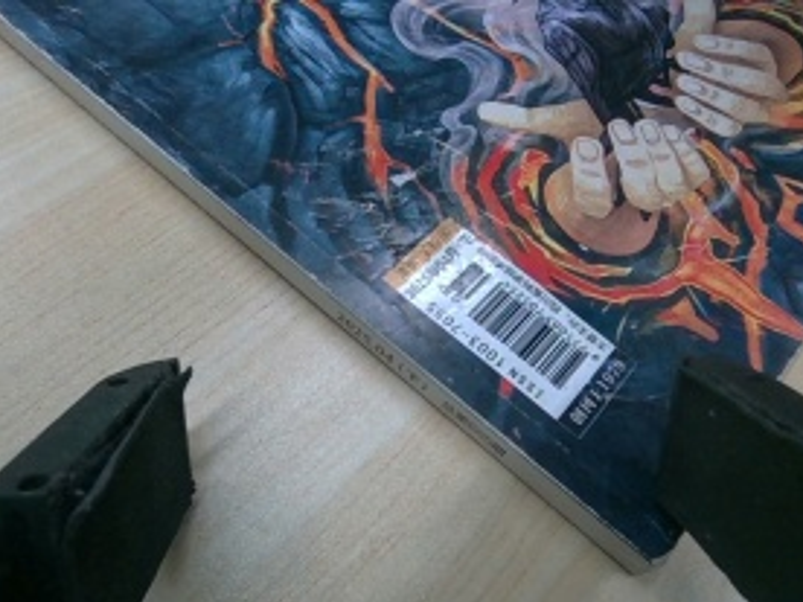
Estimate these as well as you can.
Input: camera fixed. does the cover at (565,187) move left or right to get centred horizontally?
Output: left
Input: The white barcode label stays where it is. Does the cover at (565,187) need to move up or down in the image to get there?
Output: down
